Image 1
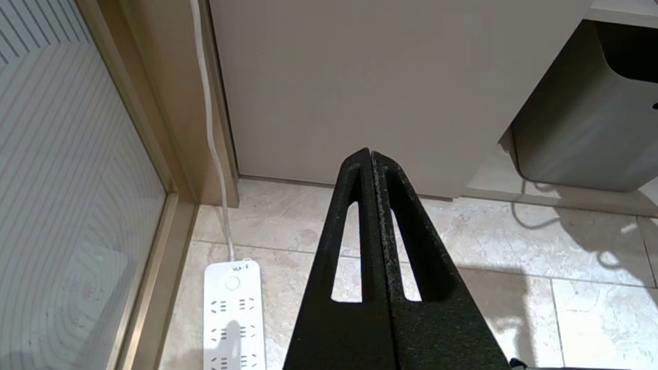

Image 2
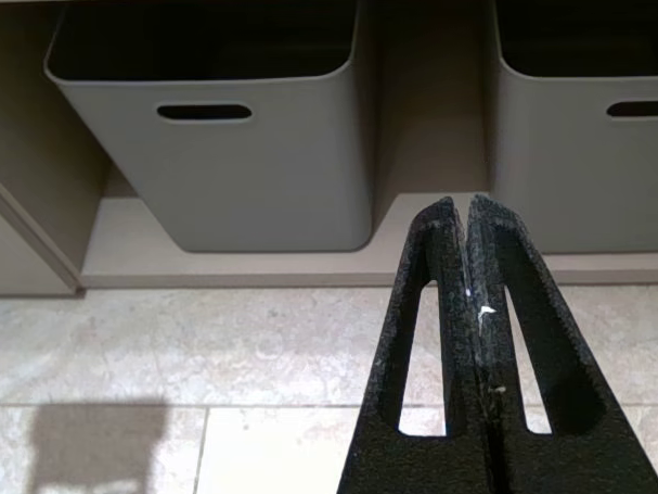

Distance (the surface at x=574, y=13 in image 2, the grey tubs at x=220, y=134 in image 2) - 48 cm
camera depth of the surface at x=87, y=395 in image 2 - 81 cm
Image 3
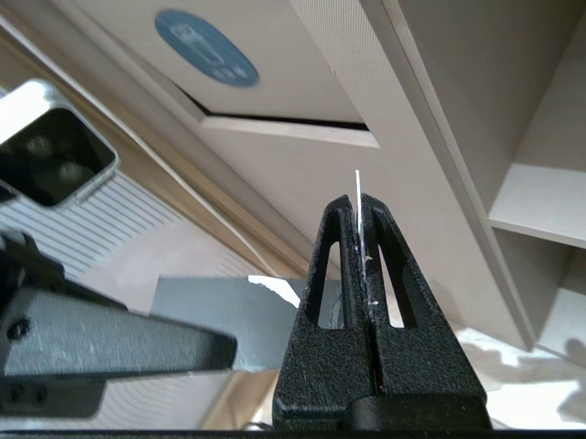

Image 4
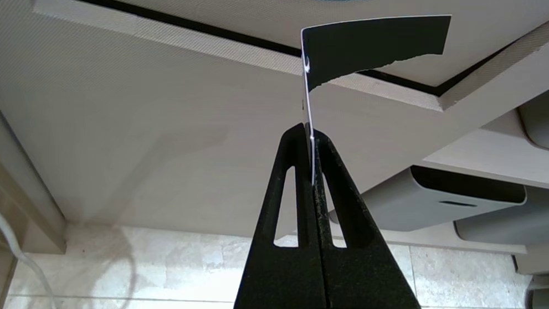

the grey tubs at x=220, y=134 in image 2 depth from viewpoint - 62 cm
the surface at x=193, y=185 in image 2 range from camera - 70 cm
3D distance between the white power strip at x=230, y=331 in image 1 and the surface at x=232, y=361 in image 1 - 4 cm
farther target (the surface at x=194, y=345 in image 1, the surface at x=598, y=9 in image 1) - the surface at x=194, y=345 in image 1
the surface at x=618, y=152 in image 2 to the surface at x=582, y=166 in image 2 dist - 4 cm
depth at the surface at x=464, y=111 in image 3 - 29 cm
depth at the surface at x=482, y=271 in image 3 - 44 cm
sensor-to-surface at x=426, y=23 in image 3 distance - 24 cm
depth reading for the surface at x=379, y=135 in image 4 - 34 cm
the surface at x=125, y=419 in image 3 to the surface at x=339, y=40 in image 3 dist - 75 cm
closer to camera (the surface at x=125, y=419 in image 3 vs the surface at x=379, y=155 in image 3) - the surface at x=379, y=155 in image 3
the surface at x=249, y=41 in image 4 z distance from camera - 23 cm
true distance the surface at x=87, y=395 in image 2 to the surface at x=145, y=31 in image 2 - 40 cm
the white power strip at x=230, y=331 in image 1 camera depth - 69 cm
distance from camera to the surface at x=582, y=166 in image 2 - 61 cm
